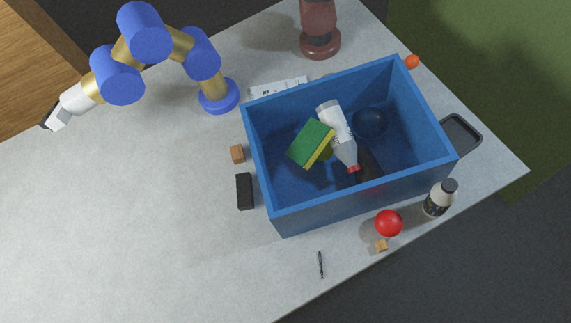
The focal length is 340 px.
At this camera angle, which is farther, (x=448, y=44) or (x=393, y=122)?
(x=448, y=44)

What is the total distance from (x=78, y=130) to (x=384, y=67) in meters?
0.947

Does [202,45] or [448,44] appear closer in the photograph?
[202,45]

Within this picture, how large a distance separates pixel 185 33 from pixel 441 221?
2.476 ft

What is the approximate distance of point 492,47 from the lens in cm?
110.3

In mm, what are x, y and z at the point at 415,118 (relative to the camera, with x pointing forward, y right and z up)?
(809, 305, 100)

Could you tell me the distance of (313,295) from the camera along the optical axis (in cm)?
77.7

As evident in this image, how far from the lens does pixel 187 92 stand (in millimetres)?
1097

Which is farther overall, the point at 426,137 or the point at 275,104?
the point at 275,104

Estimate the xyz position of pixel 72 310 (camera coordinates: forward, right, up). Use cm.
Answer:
(84.9, -52.7, -36.7)

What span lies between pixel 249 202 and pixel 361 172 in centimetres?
28.8

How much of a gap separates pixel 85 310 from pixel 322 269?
1.925 feet

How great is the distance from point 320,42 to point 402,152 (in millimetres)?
413

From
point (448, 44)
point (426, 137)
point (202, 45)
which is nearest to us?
point (426, 137)

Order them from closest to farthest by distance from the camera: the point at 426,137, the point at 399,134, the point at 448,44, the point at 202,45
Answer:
the point at 426,137 < the point at 202,45 < the point at 399,134 < the point at 448,44

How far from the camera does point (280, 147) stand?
0.953 m

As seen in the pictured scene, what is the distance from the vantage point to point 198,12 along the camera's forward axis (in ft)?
7.467

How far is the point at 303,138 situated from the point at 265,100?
0.130 metres

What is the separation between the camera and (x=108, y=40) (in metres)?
2.296

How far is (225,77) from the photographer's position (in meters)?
1.054

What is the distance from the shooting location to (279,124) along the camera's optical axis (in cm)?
92.5

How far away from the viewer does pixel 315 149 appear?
780 mm

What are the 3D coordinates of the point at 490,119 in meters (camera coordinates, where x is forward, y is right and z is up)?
(1.278, 0.760, 0.156)
